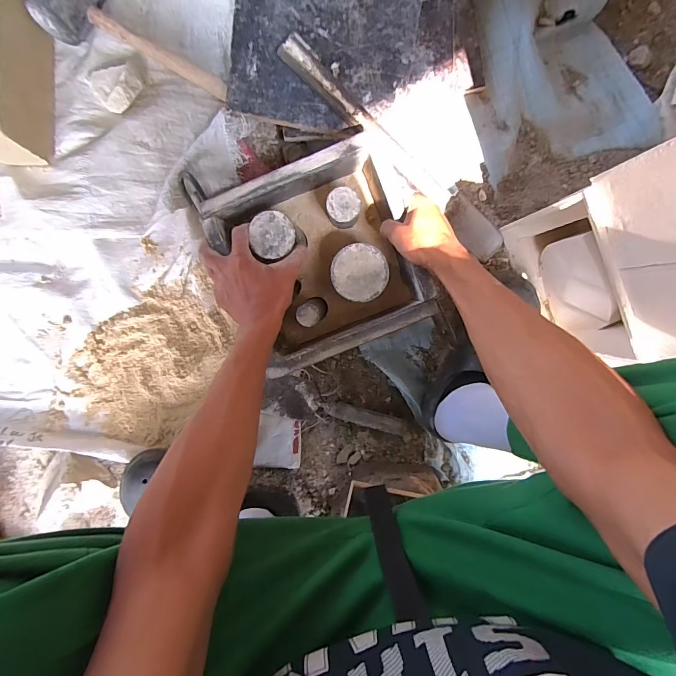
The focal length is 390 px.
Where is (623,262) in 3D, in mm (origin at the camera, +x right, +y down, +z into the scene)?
(297, -79, 403)

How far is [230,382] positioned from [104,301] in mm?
349

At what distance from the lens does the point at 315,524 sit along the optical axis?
1.303 feet

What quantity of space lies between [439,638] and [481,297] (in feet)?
0.906

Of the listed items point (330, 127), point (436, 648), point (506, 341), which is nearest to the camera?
point (436, 648)

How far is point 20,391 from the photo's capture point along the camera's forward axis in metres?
0.603

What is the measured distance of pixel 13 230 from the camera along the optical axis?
1.879 ft

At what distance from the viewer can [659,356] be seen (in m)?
0.402

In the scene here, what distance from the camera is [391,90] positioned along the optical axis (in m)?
0.542

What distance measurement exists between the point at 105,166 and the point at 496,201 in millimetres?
586

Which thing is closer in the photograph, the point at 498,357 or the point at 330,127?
the point at 498,357

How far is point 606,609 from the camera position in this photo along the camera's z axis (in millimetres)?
266

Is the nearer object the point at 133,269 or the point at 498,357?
the point at 498,357

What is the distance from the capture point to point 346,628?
12.77 inches

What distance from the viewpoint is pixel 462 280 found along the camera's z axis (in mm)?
397

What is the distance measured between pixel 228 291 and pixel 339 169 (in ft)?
0.719

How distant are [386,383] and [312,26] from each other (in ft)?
1.699

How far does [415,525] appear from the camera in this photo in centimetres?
38.6

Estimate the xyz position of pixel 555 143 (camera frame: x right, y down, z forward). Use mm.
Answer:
(339, -303, 602)

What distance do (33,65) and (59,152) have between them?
0.111 m

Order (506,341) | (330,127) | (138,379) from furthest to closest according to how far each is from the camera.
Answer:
1. (138,379)
2. (330,127)
3. (506,341)

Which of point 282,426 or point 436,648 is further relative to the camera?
point 282,426

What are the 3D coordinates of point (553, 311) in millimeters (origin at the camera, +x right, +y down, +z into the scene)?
(321, -40, 578)
